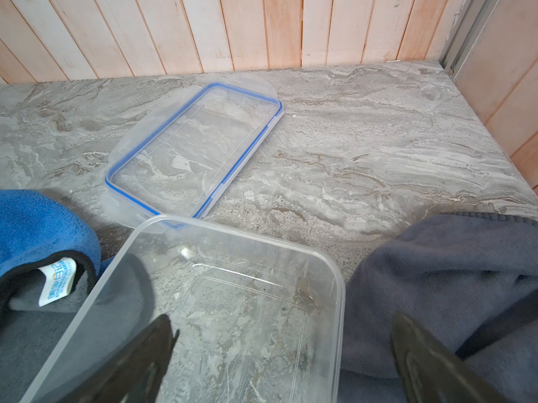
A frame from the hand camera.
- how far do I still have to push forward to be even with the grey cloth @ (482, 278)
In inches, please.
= 2.0
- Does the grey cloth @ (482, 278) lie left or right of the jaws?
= right
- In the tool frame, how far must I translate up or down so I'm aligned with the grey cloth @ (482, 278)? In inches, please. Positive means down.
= 0.9
